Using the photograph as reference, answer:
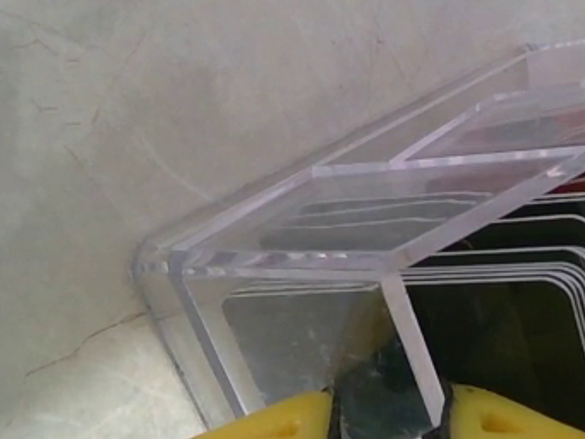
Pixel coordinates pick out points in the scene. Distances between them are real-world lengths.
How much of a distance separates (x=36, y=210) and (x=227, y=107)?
0.108 feet

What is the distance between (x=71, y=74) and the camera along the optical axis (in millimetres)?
102

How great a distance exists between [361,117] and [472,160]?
33 mm

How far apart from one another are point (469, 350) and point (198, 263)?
0.139 feet

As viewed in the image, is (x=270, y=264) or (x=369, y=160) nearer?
(x=270, y=264)

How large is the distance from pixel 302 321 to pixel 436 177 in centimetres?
2.8

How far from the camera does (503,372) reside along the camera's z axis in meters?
0.085

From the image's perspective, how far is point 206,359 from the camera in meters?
0.113

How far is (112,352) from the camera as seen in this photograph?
0.362ft

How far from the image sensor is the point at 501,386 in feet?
0.282

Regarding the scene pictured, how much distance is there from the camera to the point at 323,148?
12.3 cm

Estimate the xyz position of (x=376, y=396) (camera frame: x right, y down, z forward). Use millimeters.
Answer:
(11, 23, 87)

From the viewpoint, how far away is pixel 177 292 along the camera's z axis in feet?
0.355

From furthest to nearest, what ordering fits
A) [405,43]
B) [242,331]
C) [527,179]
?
1. [405,43]
2. [242,331]
3. [527,179]

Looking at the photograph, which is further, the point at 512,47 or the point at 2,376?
the point at 512,47

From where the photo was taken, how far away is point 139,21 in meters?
0.105

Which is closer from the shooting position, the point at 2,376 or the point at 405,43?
the point at 2,376

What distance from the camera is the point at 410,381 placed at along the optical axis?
0.265 ft

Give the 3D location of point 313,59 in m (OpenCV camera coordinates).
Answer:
(0.004, -0.029, 0.119)

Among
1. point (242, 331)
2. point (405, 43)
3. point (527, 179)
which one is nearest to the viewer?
point (527, 179)

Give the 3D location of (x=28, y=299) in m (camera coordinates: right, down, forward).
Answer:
(-0.038, 0.011, 0.104)

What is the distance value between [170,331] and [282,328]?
0.025 metres

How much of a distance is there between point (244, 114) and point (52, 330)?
0.044m
